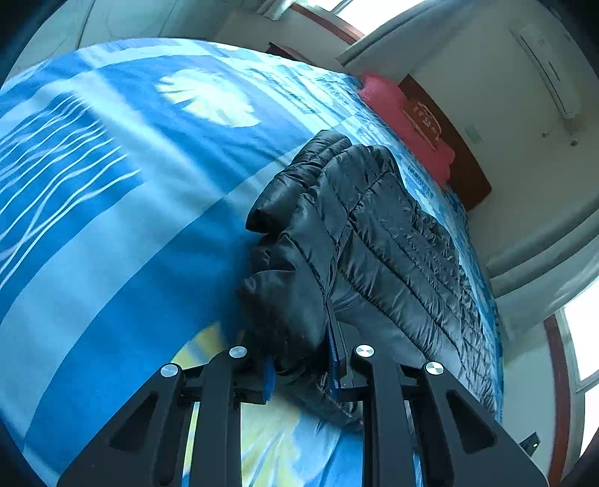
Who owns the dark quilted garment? The photo cannot show this.
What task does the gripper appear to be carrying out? The gripper appears to be handling or folding a dark quilted garment on a bed.
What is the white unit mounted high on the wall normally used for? It appears to be an air conditioner, which is normally used to cool a room.
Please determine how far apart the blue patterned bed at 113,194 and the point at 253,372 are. 138 millimeters
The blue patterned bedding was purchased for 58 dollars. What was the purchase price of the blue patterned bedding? 58 dollars.
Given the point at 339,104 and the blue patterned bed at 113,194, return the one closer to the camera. the blue patterned bed at 113,194
